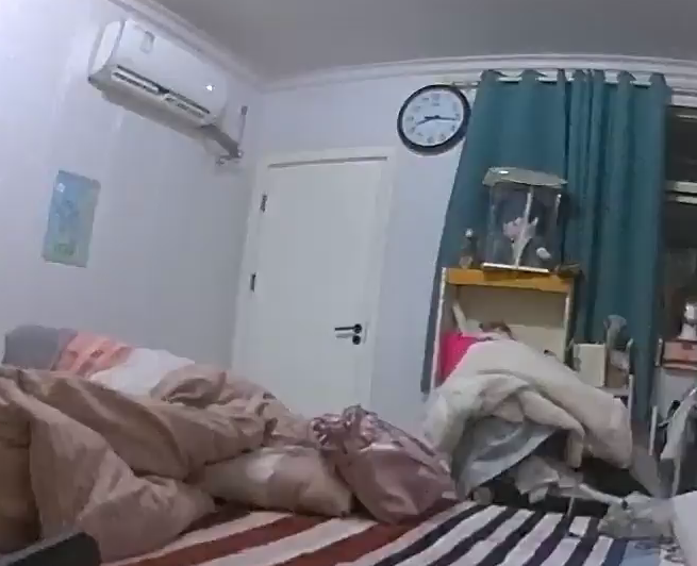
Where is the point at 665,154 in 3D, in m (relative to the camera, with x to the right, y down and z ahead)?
(1.563, -0.737, 3.084)

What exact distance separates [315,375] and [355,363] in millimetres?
261

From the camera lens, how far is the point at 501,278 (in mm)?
3072

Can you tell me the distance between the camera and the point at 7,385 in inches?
33.74

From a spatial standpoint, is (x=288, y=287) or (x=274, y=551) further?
(x=288, y=287)

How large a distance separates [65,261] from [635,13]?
9.372 feet

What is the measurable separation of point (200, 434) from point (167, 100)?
101.32 inches

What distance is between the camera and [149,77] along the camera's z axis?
3.106 metres

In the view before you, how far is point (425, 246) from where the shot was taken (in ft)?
11.638

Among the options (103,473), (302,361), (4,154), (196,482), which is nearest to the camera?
(103,473)

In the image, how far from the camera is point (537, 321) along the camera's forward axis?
119.65 inches

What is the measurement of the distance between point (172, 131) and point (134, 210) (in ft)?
1.676

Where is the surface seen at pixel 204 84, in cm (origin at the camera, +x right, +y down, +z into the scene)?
(-82.6, -111.6, 348.0)

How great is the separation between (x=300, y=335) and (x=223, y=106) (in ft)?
4.629

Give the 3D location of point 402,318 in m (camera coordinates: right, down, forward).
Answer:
(0.292, 0.193, 3.530)

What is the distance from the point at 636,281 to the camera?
2.904 metres

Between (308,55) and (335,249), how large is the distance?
1.237 m

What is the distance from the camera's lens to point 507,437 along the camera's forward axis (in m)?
1.981

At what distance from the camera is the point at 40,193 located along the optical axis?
2748 millimetres

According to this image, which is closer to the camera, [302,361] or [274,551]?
[274,551]

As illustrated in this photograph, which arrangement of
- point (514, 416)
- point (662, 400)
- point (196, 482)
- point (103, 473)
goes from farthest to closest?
1. point (662, 400)
2. point (514, 416)
3. point (196, 482)
4. point (103, 473)

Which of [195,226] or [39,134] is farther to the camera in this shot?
[195,226]

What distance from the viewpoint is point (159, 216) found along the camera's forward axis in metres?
3.443
